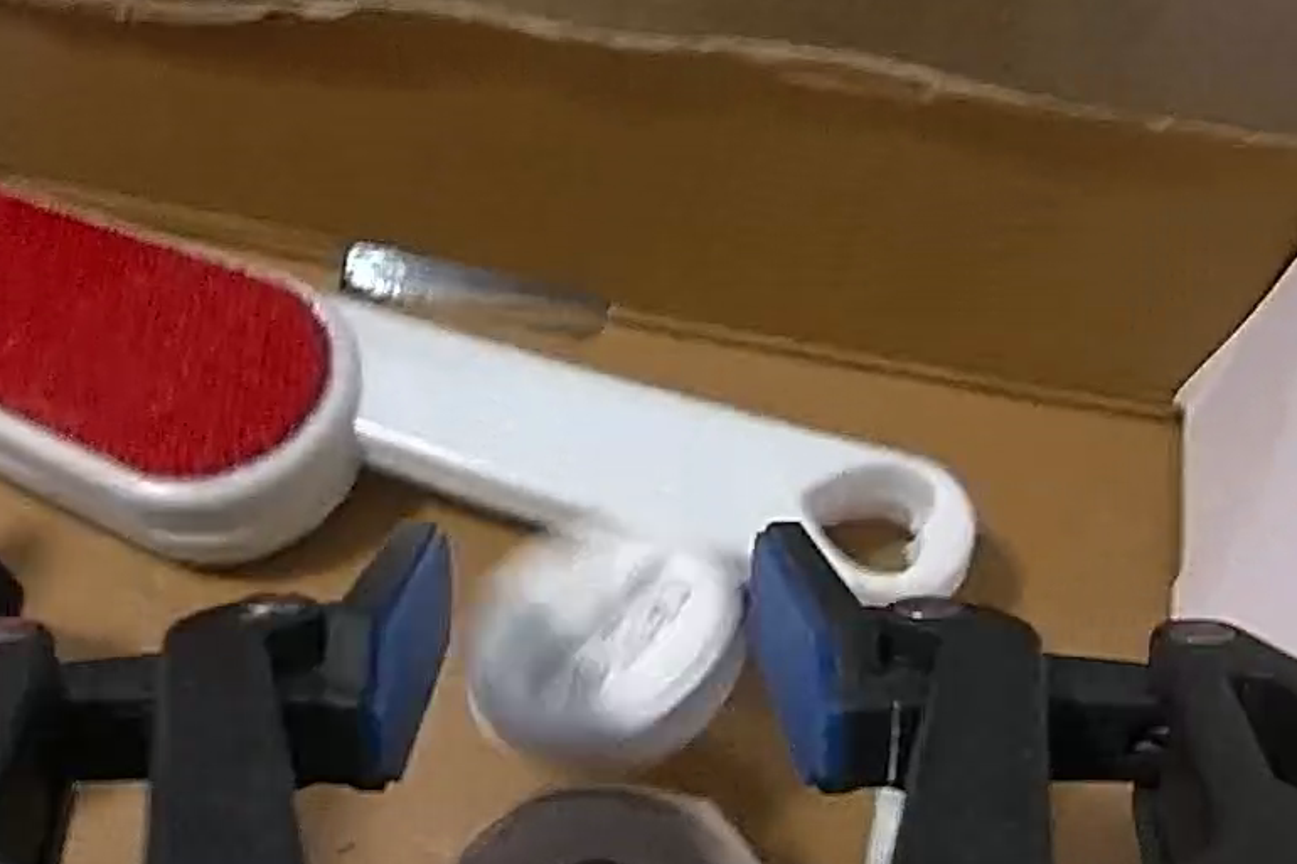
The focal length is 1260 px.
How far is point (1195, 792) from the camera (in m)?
0.067
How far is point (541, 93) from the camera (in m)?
0.219
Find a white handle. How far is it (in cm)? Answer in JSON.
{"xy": [519, 435], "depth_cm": 20.5}
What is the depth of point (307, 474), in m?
0.202
